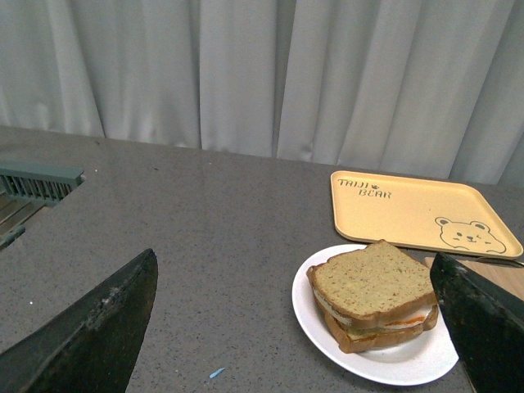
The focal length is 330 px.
Pointing the fingers straight at the white plate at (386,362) calls for a shift of 0.124 m right and 0.256 m down.
In this image, the depth of the white plate is roughly 0.347 m.
